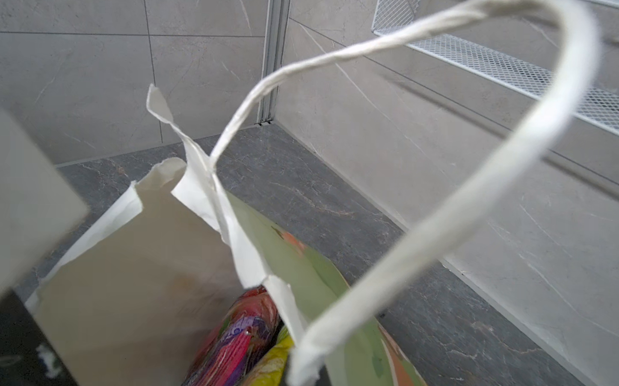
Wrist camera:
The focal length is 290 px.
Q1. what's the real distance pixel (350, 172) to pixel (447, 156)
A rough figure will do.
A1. 22cm

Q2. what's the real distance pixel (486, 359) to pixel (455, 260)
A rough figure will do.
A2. 17cm

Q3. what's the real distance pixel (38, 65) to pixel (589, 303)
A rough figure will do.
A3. 90cm

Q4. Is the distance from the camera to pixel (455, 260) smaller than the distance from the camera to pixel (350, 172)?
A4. yes

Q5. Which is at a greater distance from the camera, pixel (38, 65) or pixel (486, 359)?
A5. pixel (38, 65)

